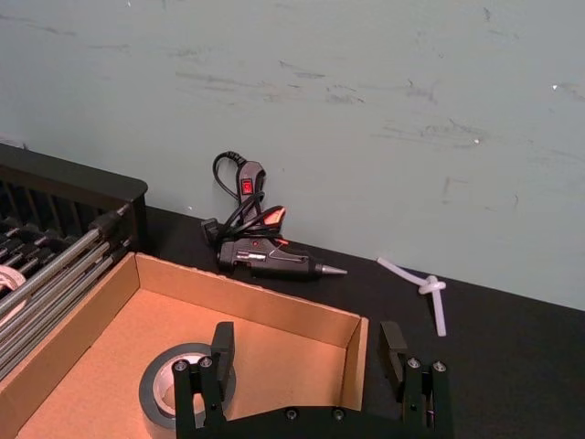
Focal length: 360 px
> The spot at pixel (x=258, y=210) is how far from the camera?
The spot at pixel (x=258, y=210) sits about 34.1 cm away.
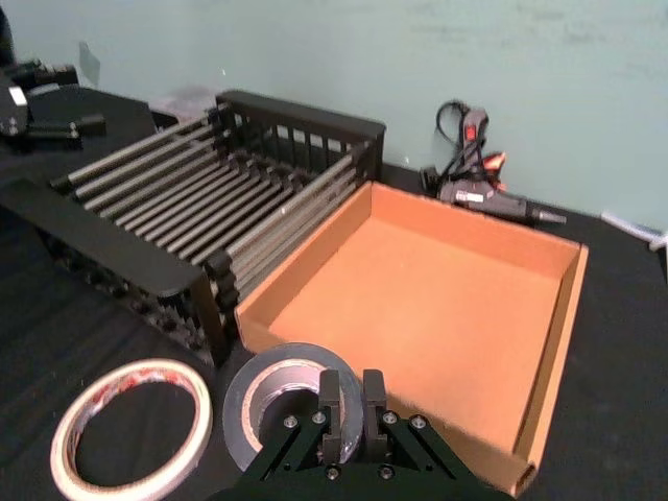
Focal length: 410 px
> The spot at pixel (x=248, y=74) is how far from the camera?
The spot at pixel (x=248, y=74) sits about 56.9 cm away.
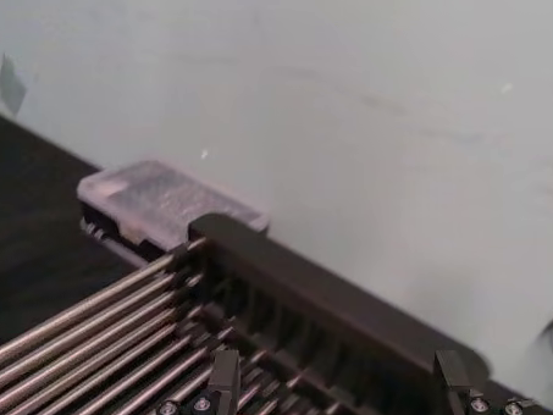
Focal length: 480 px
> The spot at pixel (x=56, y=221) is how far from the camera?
The spot at pixel (x=56, y=221) sits about 48.3 cm away.
